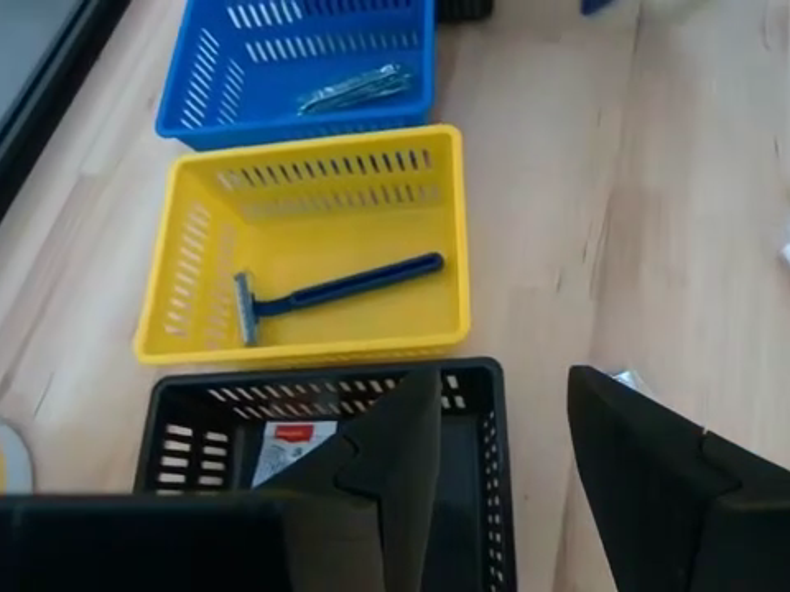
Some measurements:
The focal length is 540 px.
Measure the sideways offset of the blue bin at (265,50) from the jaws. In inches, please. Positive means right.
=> -5.6
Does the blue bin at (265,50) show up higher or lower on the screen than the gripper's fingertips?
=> Higher.
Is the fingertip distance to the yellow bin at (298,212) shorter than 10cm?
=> No.
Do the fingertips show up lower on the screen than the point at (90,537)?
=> No.
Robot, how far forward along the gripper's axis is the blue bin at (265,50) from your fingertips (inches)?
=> 11.8
